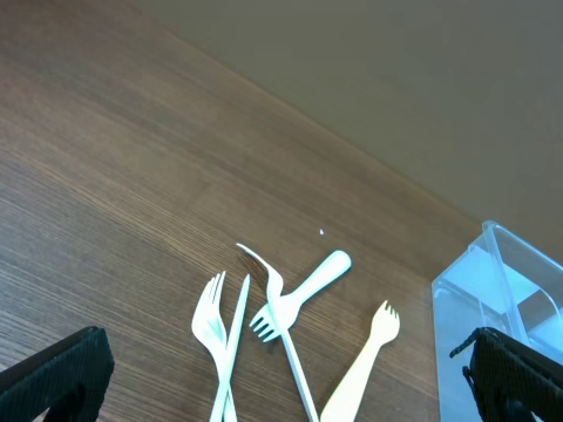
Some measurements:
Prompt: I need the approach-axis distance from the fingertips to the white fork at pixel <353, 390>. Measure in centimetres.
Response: Still 13.1 centimetres.

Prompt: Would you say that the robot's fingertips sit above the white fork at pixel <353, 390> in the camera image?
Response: Yes.

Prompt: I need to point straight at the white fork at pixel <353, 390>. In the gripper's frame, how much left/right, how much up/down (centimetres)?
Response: Move 4.7 centimetres to the right and 18.0 centimetres down.

